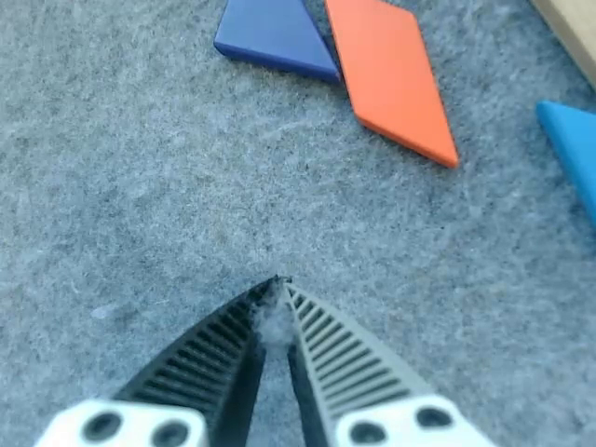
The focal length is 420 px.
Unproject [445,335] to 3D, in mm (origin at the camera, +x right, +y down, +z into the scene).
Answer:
(44, 33, 126)

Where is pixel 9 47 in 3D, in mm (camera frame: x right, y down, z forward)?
(-127, -78, 185)

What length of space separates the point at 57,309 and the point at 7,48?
118 mm

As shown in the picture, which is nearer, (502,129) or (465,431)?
(465,431)

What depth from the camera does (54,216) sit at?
0.170m

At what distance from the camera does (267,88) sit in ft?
0.486

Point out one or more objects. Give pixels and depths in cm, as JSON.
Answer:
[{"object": "light blue triangle", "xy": [573, 141], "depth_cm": 11.3}, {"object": "orange parallelogram", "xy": [392, 79], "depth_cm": 12.7}]

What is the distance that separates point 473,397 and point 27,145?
0.192m

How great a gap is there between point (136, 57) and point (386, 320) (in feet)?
0.446

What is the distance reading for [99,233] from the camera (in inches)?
6.43

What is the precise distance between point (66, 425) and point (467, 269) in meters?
0.107

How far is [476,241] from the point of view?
4.94 inches

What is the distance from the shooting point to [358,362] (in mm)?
89

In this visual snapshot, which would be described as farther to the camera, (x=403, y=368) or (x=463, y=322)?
(x=463, y=322)

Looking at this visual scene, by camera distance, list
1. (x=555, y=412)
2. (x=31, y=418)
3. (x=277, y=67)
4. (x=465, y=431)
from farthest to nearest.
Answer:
(x=31, y=418) → (x=277, y=67) → (x=555, y=412) → (x=465, y=431)

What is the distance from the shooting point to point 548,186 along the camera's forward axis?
12.1cm

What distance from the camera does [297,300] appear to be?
0.114 metres

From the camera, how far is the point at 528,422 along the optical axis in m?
0.118
